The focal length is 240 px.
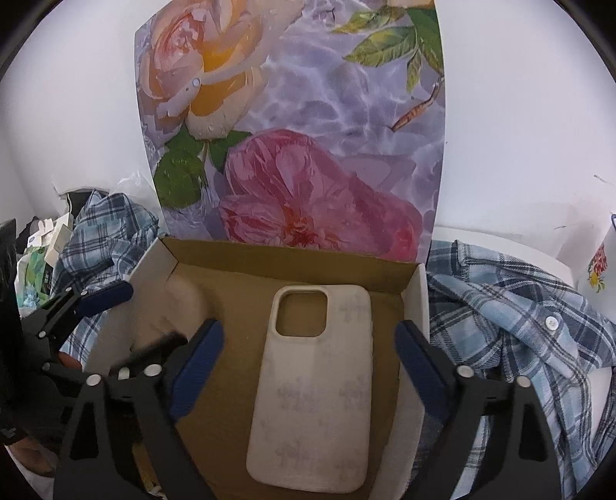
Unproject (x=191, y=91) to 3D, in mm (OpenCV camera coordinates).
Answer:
(-97, -139, 145)

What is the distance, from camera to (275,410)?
13.1 cm

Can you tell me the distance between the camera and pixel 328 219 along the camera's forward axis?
0.589ft

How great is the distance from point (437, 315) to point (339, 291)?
0.074 metres

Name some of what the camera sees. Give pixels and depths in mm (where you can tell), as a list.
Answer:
- plaid shirt [520,339]
- flowered board [293,127]: 142 mm
- cream phone case [312,389]: 135 mm

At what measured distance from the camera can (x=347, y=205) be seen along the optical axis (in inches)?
6.50

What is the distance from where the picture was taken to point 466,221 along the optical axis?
0.705ft

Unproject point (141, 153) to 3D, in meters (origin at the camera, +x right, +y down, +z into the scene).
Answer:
(-0.250, -0.156, 0.268)

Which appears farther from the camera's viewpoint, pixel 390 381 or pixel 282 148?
pixel 282 148

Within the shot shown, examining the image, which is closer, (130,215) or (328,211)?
(328,211)

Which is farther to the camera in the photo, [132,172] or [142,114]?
[132,172]

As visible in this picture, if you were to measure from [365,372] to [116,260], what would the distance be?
0.317 metres

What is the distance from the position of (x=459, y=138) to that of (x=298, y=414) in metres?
0.246

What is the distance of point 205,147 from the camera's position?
7.01 inches

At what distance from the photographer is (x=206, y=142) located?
17.4 centimetres

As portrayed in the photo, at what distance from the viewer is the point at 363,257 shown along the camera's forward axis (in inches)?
6.12

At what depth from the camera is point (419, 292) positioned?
13.4cm

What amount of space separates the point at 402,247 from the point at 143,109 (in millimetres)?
291
